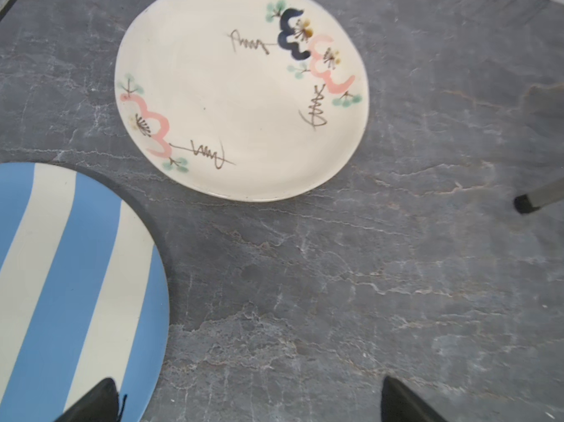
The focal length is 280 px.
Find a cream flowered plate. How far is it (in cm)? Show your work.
Position in the image: (241, 83)
Edge pixels: (115, 89), (367, 89)
Apparent size = 367 - 115 = 252 px
Actual size ≈ 19.7 cm
Distance from the camera = focal length · actual size / apparent size = 280 · 19.7 / 252 = 21.9 cm
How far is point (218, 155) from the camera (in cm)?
21.6
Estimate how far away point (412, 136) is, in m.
0.250
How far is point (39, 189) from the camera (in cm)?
19.8
